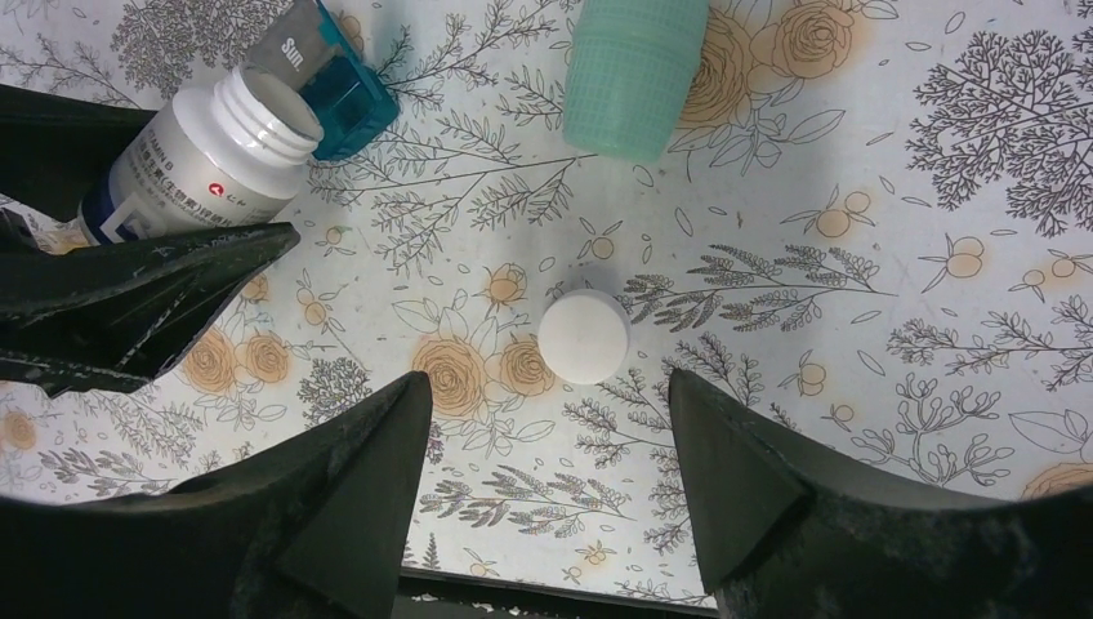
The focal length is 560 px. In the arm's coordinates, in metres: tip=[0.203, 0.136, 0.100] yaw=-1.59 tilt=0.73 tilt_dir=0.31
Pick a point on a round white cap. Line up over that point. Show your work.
Round white cap: at (585, 323)
Going straight down, the gripper lands at: (608, 321)
Error right in the picture: about -0.010 m
Error up in the picture: about -0.001 m
Picture right, in the arm's axes = (cos(yaw), sin(yaw)) = (cos(-1.59), sin(-1.59)) = (-0.019, -1.000)
Picture up, in the arm's axes = (-sin(yaw), cos(yaw)) = (1.000, -0.019)
Move = error right * picture right + error up * picture up = -0.010 * (-0.019, -1.000) + (-0.001) * (1.000, -0.019) = (-0.001, 0.010) m
Target = tip + move = (0.203, 0.136) + (-0.001, 0.010) = (0.202, 0.146) m
Length of the move = sqrt((-0.001)^2 + 0.010^2) = 0.010 m
Already lined up (within 0.02 m)? 0.010 < 0.02, so yes
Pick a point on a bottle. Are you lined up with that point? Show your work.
Bottle: at (210, 170)
Going straight down, the gripper lands at: (608, 321)
Error right in the picture: about -0.125 m
Error up in the picture: about 0.060 m
Picture right, in the arm's axes = (cos(yaw), sin(yaw)) = (cos(-1.59), sin(-1.59)) = (-0.019, -1.000)
Picture up, in the arm's axes = (-sin(yaw), cos(yaw)) = (1.000, -0.019)
Move = error right * picture right + error up * picture up = -0.125 * (-0.019, -1.000) + 0.060 * (1.000, -0.019) = (0.062, 0.124) m
Target = tip + move = (0.203, 0.136) + (0.062, 0.124) = (0.265, 0.260) m
Length of the move = sqrt(0.062^2 + 0.124^2) = 0.139 m
Lined up (within 0.02 m)? 0.139 >= 0.02, so no
